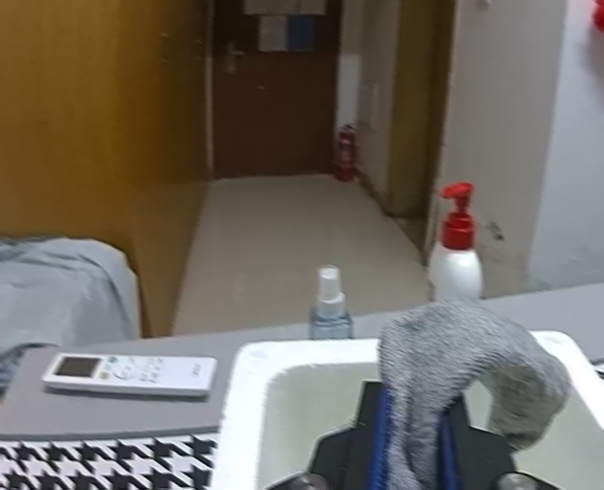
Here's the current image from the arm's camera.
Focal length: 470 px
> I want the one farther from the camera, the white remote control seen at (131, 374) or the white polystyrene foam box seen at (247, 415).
The white remote control
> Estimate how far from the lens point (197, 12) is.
2.750m
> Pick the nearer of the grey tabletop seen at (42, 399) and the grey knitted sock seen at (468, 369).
The grey knitted sock
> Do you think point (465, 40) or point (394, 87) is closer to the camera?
Point (465, 40)
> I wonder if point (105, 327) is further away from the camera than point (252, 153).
No
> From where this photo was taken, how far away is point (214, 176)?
3.907m
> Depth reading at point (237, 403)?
0.193m
